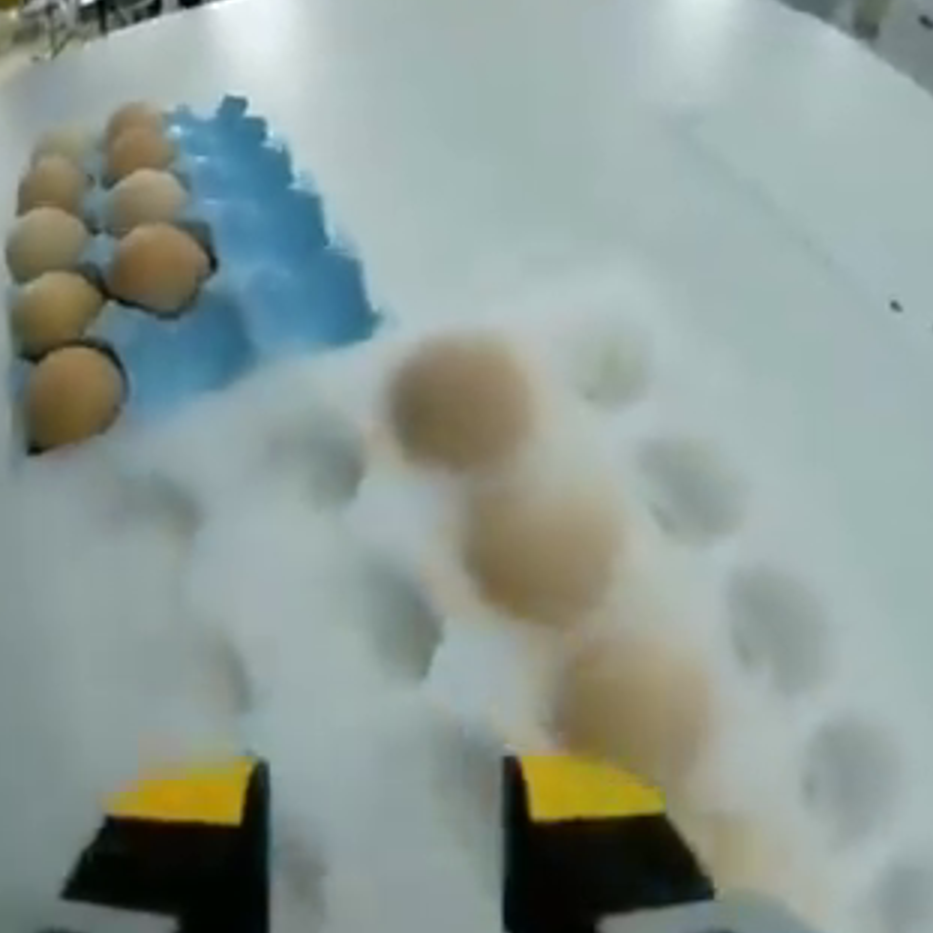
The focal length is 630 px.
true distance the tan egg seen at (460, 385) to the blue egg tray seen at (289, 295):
8.4 centimeters
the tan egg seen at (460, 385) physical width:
4.1 centimeters
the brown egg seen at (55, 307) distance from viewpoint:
20.4 centimeters
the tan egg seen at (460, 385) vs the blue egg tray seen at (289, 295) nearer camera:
the tan egg
